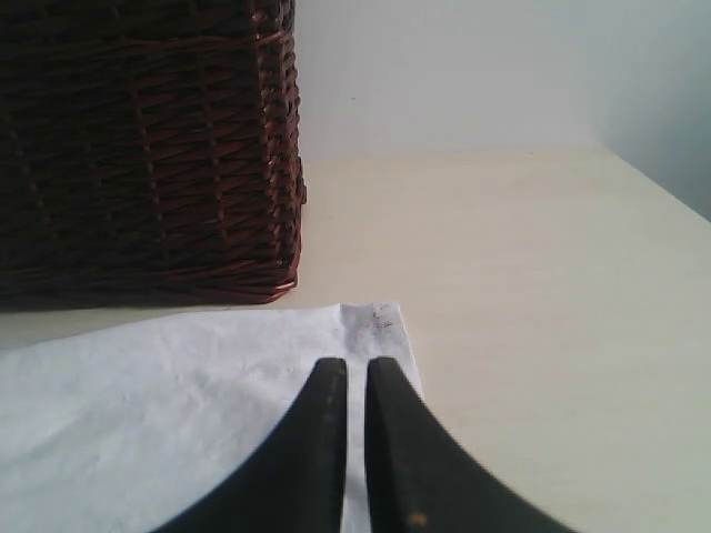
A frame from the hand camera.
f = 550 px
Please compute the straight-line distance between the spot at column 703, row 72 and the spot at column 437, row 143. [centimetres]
33.0 centimetres
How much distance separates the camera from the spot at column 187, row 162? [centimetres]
38.7 centimetres
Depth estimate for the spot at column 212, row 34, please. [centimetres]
34.4 centimetres
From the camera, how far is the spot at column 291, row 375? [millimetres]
378 millimetres
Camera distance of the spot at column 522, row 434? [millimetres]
336 millimetres
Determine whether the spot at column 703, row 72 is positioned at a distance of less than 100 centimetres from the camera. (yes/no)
Yes
